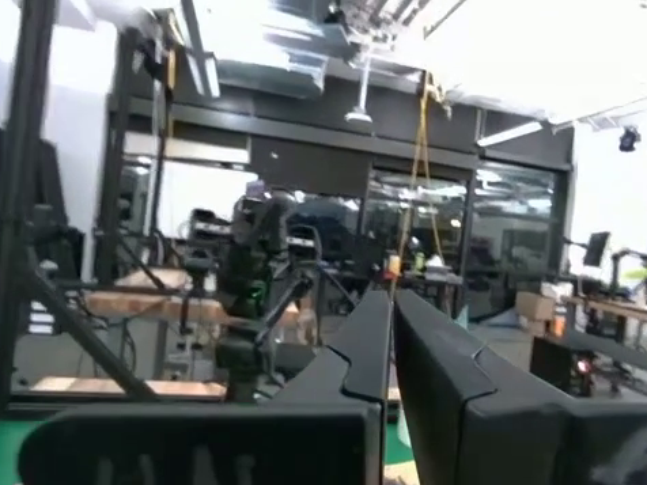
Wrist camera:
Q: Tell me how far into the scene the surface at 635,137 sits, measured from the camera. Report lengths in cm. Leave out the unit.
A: 468.4
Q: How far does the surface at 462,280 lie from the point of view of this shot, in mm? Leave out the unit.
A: 4545
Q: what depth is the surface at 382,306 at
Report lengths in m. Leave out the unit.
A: 0.094
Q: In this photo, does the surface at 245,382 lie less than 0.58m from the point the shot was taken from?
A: nope
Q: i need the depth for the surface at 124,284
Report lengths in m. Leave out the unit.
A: 1.859
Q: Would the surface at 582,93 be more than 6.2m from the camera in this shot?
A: nope
